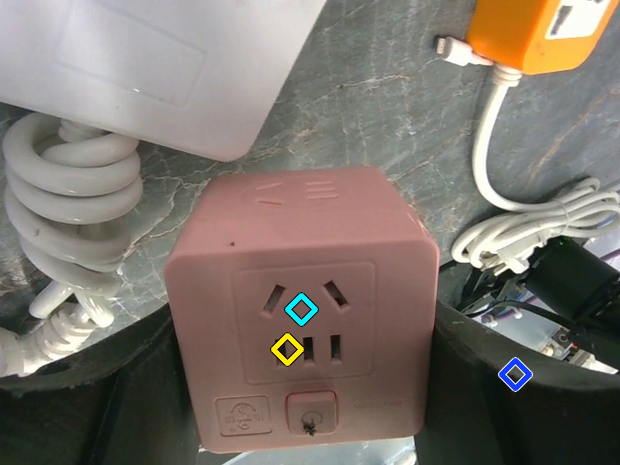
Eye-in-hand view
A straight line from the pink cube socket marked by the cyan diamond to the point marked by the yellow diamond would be 0.4 in long.
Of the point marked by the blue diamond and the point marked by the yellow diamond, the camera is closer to the point marked by the blue diamond.
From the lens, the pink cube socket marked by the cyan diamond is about 3.6 in away.
